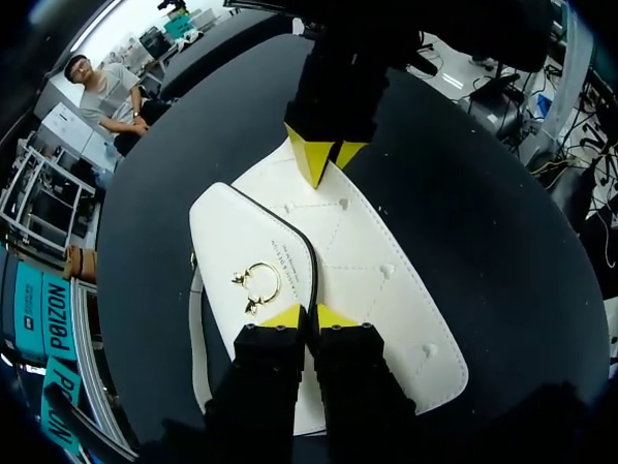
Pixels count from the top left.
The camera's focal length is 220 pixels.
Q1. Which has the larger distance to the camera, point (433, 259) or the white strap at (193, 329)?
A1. white strap at (193, 329)

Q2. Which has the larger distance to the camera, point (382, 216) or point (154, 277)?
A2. point (154, 277)

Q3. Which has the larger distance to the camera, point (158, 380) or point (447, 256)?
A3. point (158, 380)

